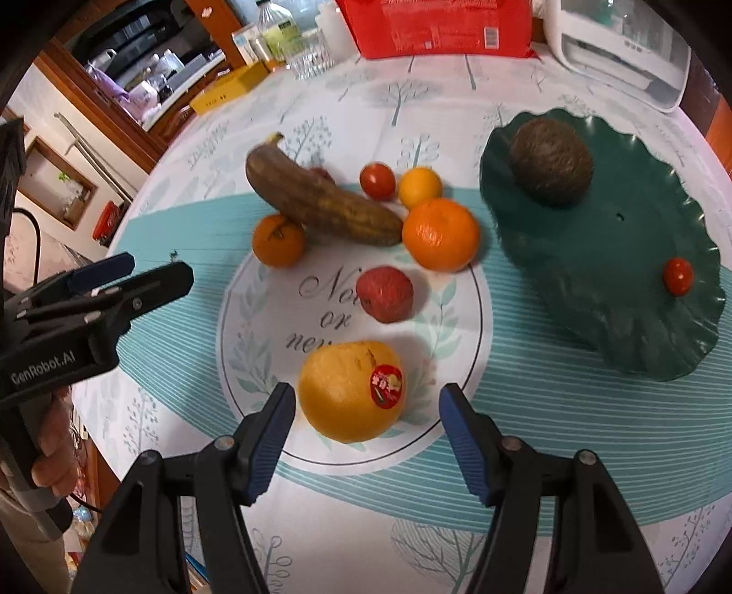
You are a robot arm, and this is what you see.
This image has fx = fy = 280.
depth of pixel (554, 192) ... 133 mm.
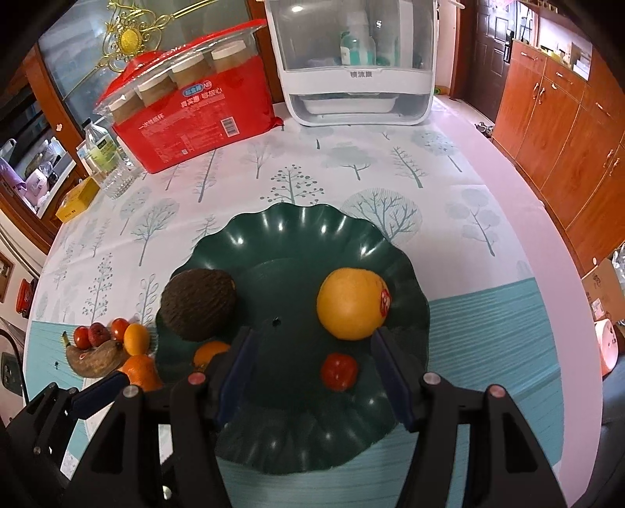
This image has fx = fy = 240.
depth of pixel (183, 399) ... 61 mm.
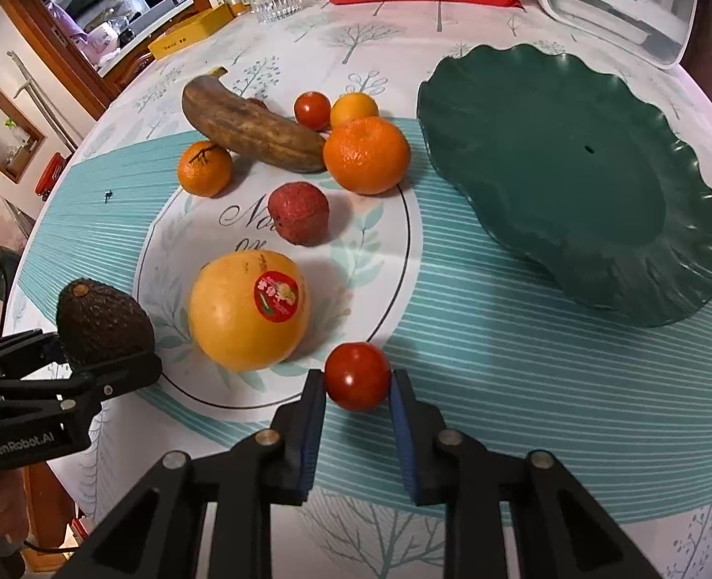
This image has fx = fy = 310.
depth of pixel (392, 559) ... 102 mm.
